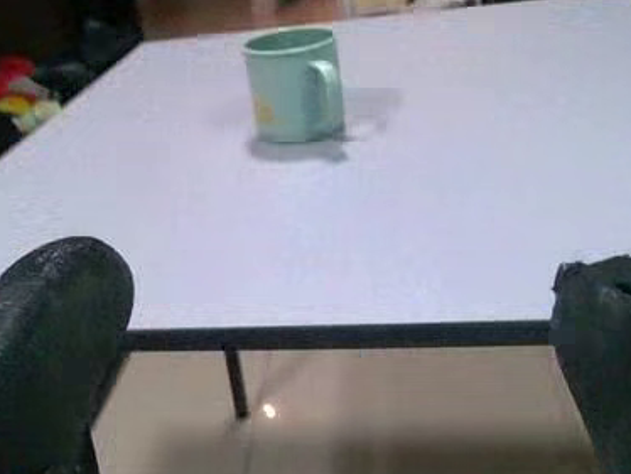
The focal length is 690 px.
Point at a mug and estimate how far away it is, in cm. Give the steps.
Pixel: (296, 86)
Edge pixels: (252, 92), (341, 80)
Size in the image = √((341 − 252)² + (92 − 80)²) = 90 px
Actual size ≈ 7.1 cm
Depth = focal length × actual size / size in the image = 690 × 7.1 / 90 = 54.4 cm
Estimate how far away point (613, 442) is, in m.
0.082
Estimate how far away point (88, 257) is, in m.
0.095
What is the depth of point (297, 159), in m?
0.524
